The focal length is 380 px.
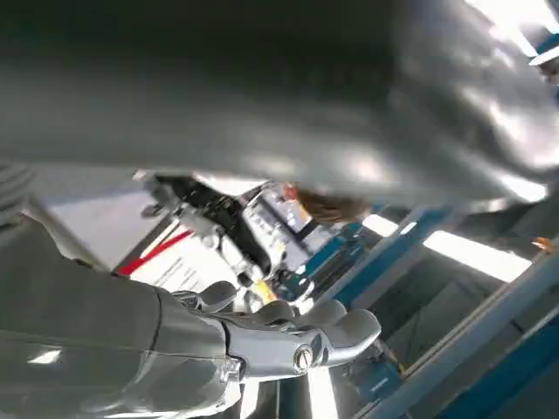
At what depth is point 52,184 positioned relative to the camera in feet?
8.962

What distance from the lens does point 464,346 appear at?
2260 mm

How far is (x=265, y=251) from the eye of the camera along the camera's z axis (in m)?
2.135

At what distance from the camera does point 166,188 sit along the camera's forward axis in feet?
6.884

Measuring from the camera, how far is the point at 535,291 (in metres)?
2.298

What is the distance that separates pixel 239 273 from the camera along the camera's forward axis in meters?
2.047
